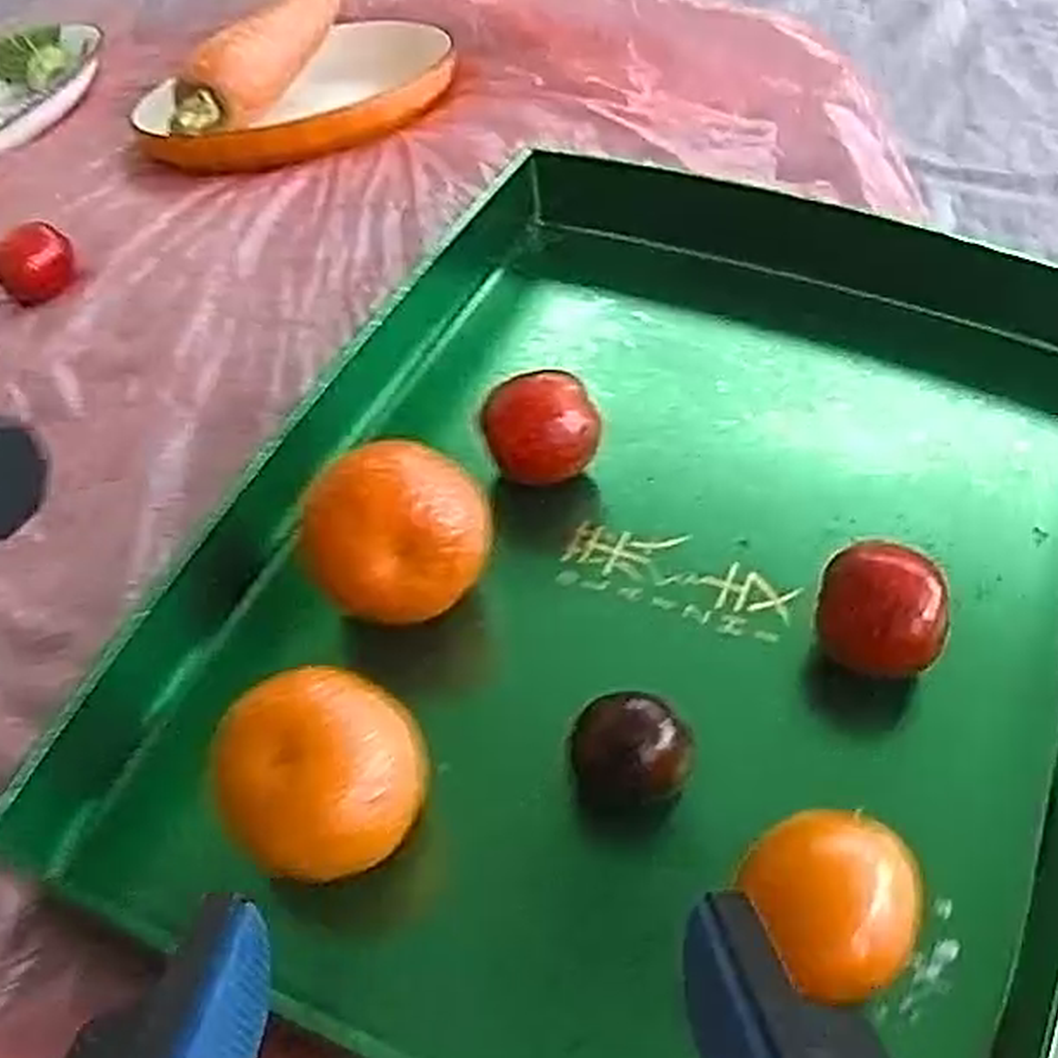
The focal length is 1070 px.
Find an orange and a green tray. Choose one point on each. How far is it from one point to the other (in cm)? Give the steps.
Orange: at (317, 764), depth ≈ 21.2 cm
Green tray: at (808, 374), depth ≈ 32.1 cm
Difference across the image ≈ 17.6 cm
Depth difference = 32.1 - 21.2 = 10.9 cm
Straight-line distance = √(difference across the image² + depth difference²) = √(17.6² + 10.9²) = 20.7 cm
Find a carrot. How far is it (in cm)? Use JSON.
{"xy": [249, 63], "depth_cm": 46.4}
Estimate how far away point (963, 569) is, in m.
0.268
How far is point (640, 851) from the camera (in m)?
0.231
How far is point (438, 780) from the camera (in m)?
0.247
